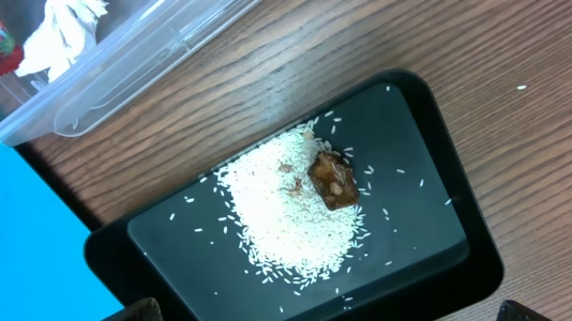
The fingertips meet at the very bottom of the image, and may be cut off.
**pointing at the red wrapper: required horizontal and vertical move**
20.7cm to the left / 5.3cm up

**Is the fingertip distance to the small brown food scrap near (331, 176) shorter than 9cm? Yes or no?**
no

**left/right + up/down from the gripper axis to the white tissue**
16.4cm to the left / 7.0cm up

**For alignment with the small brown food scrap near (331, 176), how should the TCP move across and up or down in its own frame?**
0.2cm to the right / 2.3cm down

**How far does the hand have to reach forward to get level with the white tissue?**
16.1cm

